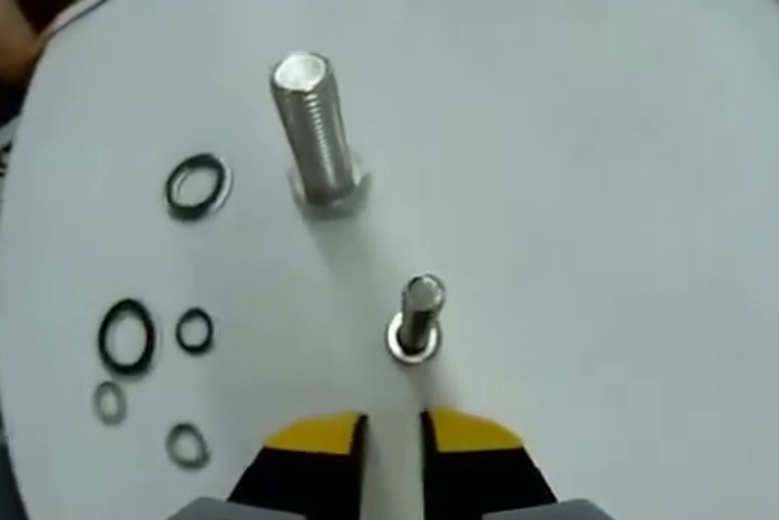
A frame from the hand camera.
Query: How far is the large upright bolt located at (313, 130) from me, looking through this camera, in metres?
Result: 0.116 metres
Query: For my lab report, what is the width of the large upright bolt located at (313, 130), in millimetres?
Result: 18 millimetres
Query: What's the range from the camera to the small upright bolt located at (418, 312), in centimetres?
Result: 9.1 centimetres
